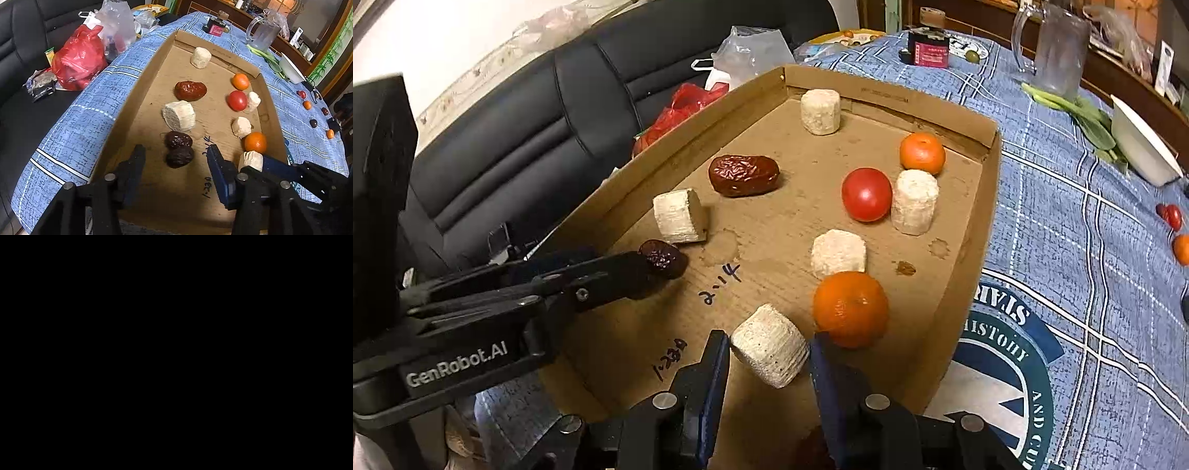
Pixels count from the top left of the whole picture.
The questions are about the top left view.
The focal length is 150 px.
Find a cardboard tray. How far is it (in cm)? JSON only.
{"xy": [151, 67], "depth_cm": 18.1}
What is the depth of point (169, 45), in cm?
25.6
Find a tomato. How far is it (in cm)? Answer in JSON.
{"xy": [237, 100], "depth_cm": 20.8}
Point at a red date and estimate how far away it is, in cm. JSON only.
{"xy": [190, 90], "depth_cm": 18.4}
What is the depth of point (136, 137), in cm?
14.8
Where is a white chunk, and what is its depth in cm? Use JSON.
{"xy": [250, 160], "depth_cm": 13.5}
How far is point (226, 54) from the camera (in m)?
0.28
